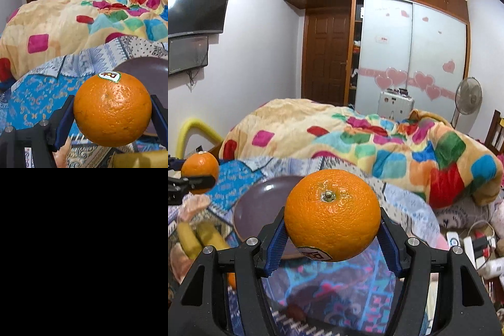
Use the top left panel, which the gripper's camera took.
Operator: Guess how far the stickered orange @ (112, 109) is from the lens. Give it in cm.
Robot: Somewhere near 8.3 cm.
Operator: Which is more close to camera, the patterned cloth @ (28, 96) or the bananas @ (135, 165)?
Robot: Pretty sure it's the bananas.
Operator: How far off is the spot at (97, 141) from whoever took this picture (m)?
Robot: Around 0.091 m.
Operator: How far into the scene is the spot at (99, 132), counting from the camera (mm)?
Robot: 85 mm from the camera.
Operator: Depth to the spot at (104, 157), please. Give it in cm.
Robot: I'd estimate 18.2 cm.
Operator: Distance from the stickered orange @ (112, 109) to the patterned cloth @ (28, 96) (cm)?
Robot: It's about 25.1 cm.
